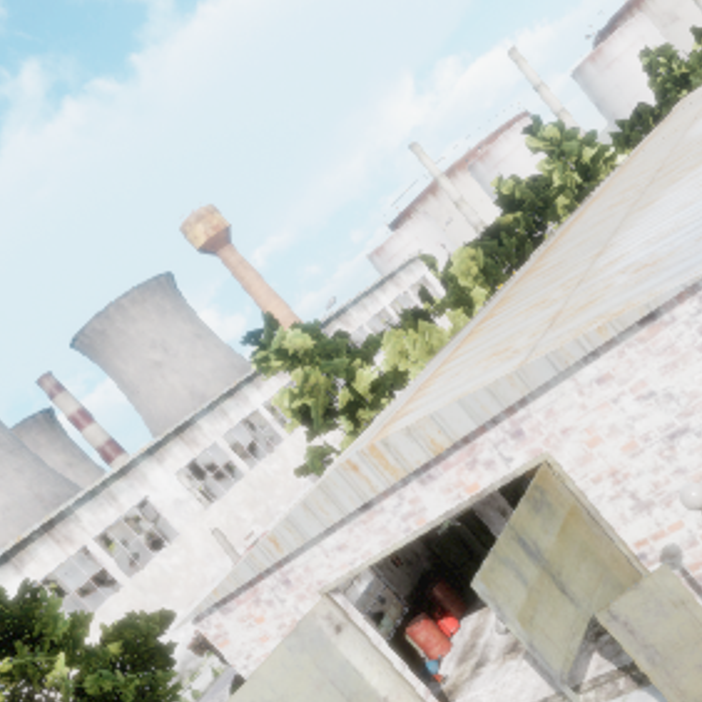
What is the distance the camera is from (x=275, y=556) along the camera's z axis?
14.9m

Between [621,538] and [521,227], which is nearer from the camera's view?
[621,538]

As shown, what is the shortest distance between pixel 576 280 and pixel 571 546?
535cm

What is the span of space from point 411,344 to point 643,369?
78.4 feet

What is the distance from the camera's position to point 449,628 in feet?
64.1

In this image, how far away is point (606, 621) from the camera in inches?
414

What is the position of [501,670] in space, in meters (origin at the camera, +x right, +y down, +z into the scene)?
(3.17, 6.55, 16.09)

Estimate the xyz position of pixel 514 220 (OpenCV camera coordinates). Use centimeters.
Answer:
(1101, -865, 5140)

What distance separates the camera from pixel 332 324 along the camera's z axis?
5981 centimetres

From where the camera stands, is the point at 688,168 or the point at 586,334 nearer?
the point at 586,334

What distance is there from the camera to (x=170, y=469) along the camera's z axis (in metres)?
45.1

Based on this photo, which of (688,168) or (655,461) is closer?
(655,461)

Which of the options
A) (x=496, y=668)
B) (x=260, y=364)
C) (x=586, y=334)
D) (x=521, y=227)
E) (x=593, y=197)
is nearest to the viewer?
(x=586, y=334)

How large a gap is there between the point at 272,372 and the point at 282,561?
624 inches

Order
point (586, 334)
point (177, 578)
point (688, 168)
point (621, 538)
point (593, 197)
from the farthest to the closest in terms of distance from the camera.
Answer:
point (177, 578) → point (593, 197) → point (688, 168) → point (621, 538) → point (586, 334)

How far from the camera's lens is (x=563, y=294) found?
541 inches

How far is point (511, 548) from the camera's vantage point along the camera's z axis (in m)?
10.3

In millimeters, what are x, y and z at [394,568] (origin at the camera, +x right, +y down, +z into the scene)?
(1286, 5634, 20840)

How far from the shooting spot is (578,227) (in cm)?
2132

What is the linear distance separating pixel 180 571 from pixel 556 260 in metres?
30.2

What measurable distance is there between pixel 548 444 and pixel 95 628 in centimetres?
3215

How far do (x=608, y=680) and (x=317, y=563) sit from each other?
548cm

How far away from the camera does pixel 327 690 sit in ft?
47.2
